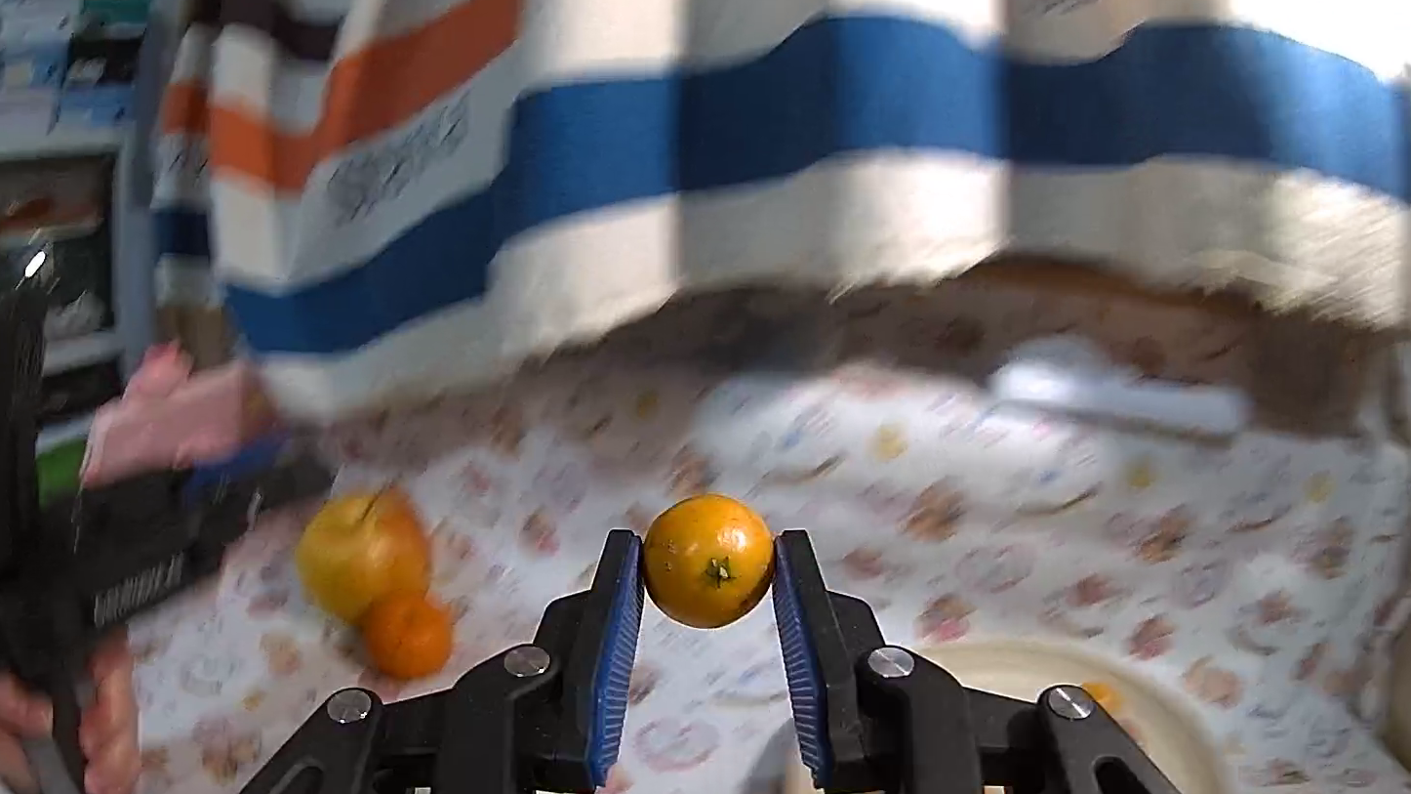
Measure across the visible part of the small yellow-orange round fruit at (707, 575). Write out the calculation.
Actual span ≈ 2.7 cm
Opposite edges: (707, 494), (707, 627)
Span in pixels = 627 - 494 = 133 px
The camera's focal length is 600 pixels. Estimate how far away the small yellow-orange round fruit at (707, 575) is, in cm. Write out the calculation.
Distance = focal length × actual span / span in pixels = 600 × 2.7 / 133 = 12.2 cm
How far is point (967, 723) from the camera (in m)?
0.063
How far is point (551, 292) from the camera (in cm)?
24.1
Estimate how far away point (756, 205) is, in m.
0.267
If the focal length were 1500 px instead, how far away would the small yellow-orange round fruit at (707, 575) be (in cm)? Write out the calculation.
Distance = focal length × actual span / span in pixels = 1500 × 2.7 / 133 = 30.5 cm
